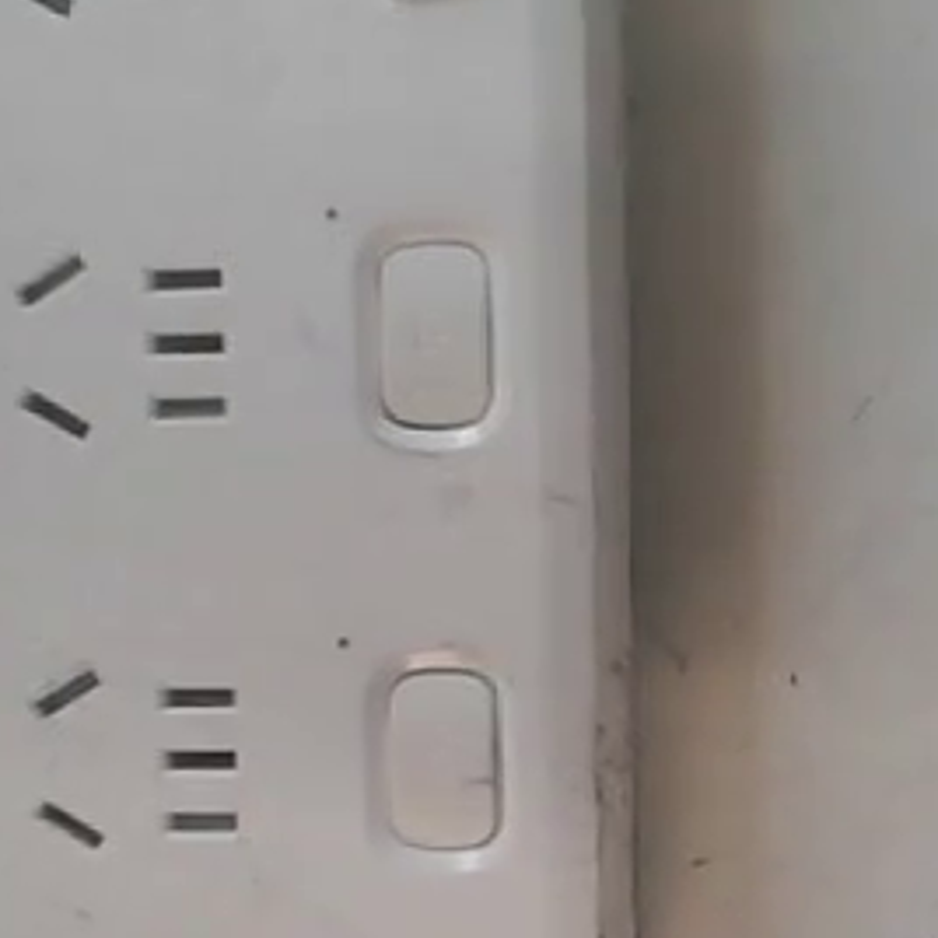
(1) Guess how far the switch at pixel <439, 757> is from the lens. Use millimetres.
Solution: roughly 164 millimetres
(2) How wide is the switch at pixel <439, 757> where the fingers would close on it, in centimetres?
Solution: roughly 1.1 centimetres
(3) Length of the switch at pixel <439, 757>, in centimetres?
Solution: roughly 1.7 centimetres
